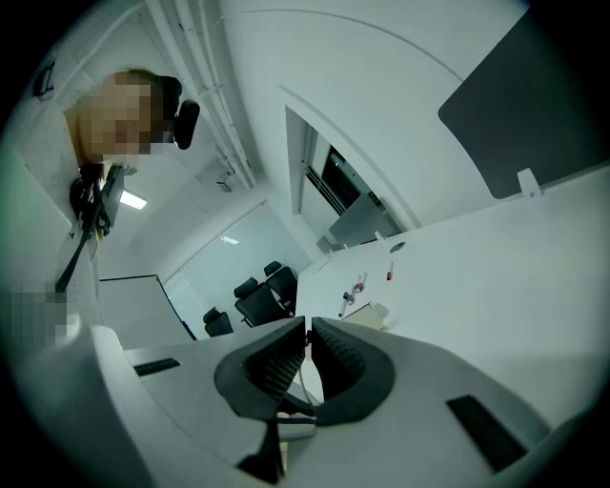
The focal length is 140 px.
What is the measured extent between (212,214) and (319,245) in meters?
2.432

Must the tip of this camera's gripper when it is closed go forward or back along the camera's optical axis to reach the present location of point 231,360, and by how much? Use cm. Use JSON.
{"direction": "back", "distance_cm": 6.3}

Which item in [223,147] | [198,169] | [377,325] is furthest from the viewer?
[198,169]

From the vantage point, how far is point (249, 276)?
272.8 cm

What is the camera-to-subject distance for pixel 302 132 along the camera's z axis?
1055 millimetres

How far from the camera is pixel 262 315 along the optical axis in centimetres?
181.3

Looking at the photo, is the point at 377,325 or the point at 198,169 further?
the point at 198,169

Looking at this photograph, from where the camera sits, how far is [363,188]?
3.676ft

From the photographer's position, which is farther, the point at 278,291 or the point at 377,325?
the point at 278,291

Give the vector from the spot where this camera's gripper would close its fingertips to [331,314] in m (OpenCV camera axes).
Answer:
(0.081, 0.156, 0.301)

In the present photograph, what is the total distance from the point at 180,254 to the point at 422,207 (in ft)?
12.879

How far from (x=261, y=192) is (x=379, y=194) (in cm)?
285.2

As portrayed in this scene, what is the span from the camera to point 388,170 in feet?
1.759

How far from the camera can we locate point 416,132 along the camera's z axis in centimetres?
33.1

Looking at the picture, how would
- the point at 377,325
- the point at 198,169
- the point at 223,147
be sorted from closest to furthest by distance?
1. the point at 377,325
2. the point at 223,147
3. the point at 198,169

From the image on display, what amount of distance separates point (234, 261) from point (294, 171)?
7.004 feet

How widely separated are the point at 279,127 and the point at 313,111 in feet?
1.771

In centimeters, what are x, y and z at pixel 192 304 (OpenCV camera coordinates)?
(-247.8, 128.7, 249.7)

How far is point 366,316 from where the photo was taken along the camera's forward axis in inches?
8.59

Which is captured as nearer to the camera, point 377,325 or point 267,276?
point 377,325

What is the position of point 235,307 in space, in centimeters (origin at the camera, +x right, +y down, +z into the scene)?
(-100.1, 88.2, 182.4)

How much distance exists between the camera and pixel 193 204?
2762 mm

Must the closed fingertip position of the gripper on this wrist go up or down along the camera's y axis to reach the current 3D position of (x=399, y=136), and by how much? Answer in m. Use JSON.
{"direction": "up", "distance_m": 0.444}

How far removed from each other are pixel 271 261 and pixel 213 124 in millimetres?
2422

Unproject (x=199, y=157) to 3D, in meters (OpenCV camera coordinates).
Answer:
(-2.156, -1.760, 2.241)

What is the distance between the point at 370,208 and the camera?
658mm

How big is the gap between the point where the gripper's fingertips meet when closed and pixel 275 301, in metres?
1.992
